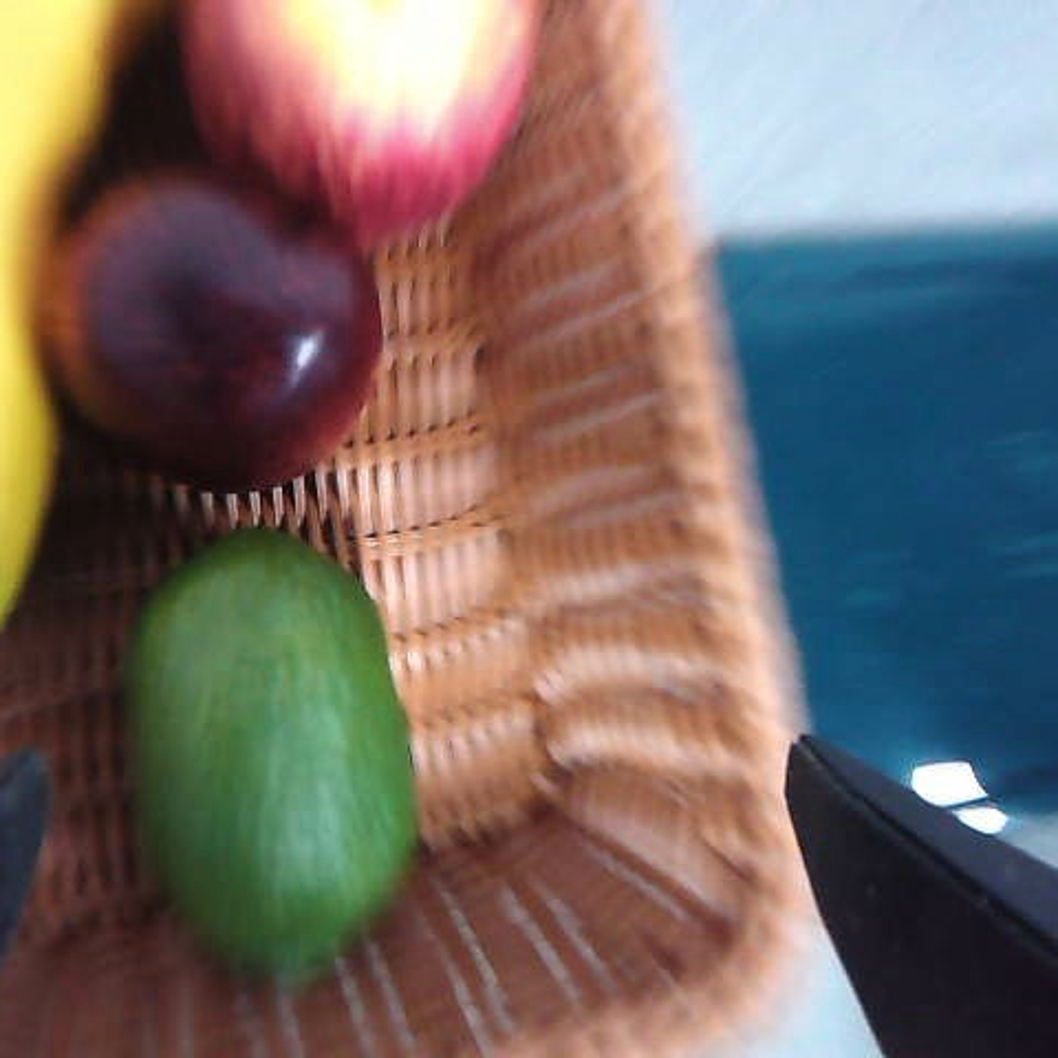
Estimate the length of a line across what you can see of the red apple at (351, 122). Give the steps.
True size ≈ 6.2 cm
Endpoints: (199, 122), (514, 122)
Size in the image = 514 - 199 = 315 px
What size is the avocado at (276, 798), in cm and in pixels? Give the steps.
True size ≈ 8.3 cm
Endpoints: (241, 533), (301, 978)
Size in the image = √((301 - 241)² + (978 - 533)²) = 449 px
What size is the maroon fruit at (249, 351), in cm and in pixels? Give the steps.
True size ≈ 6.3 cm
Endpoints: (59, 256), (361, 407)
Size in the image = √((361 - 59)² + (407 - 256)²) = 338 px
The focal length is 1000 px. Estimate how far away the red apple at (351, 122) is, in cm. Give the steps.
Distance from the camera = focal length × true size / size in the image = 1000 × 6.2 / 315 = 19.7 cm
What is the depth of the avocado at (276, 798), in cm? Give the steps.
Distance from the camera = focal length × true size / size in the image = 1000 × 8.3 / 449 = 18.5 cm
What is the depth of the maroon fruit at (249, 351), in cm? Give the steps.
Distance from the camera = focal length × true size / size in the image = 1000 × 6.3 / 338 = 18.6 cm
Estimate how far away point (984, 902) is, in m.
0.085
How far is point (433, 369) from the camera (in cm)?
24.9
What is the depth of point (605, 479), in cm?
22.2
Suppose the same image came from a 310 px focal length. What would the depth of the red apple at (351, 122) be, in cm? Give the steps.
Distance from the camera = focal length × true size / size in the image = 310 × 6.2 / 315 = 6.1 cm
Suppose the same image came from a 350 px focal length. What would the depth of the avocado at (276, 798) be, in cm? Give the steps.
Distance from the camera = focal length × true size / size in the image = 350 × 8.3 / 449 = 6.5 cm
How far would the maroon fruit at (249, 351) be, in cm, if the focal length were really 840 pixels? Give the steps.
Distance from the camera = focal length × true size / size in the image = 840 × 6.3 / 338 = 15.7 cm
